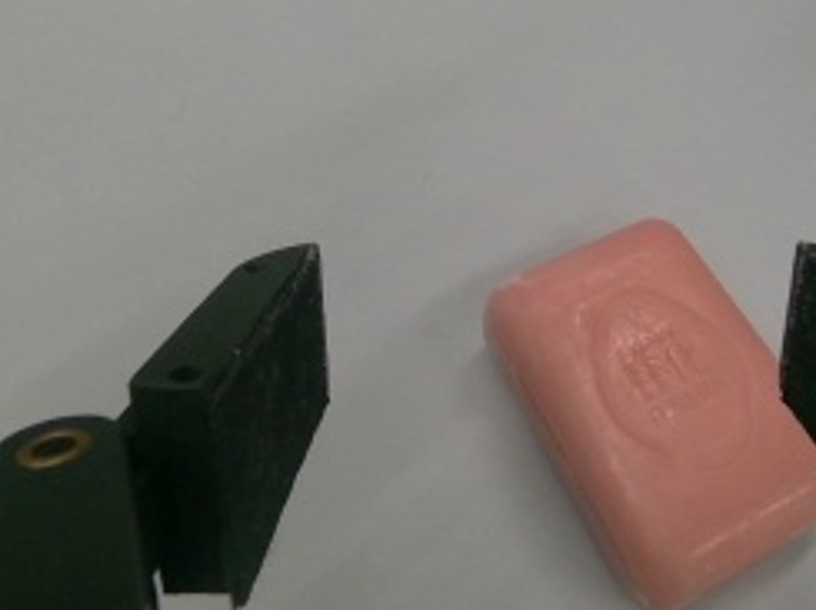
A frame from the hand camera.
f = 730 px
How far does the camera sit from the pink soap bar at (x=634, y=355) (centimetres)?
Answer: Estimated at 15.8 cm.
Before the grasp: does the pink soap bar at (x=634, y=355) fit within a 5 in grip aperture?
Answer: Yes
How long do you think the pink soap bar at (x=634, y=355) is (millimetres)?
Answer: close to 74 mm
